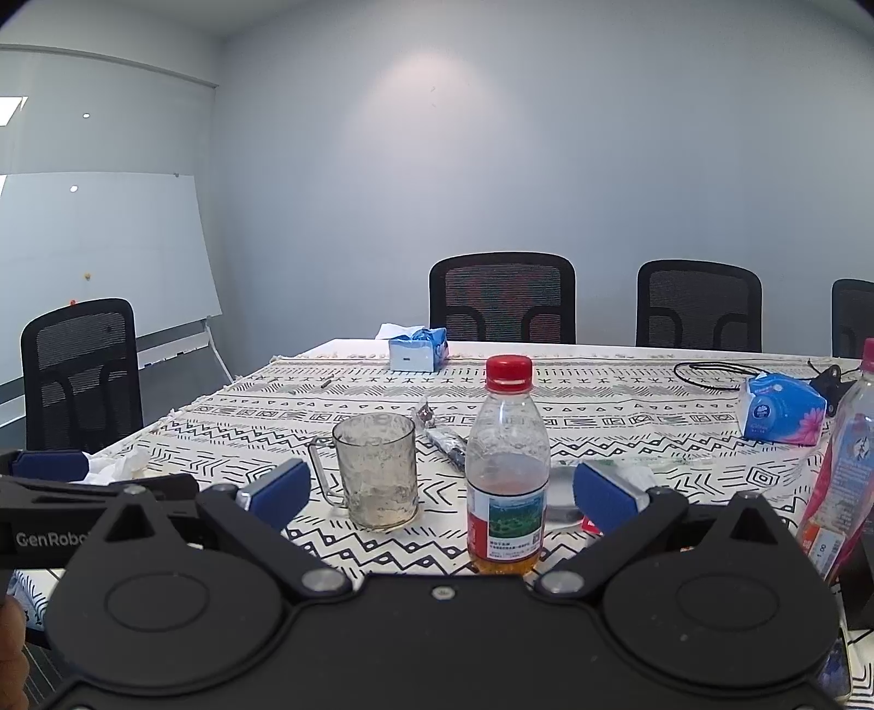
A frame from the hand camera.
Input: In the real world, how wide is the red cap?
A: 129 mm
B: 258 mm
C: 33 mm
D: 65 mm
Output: C
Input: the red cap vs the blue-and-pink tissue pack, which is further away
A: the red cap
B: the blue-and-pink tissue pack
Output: B
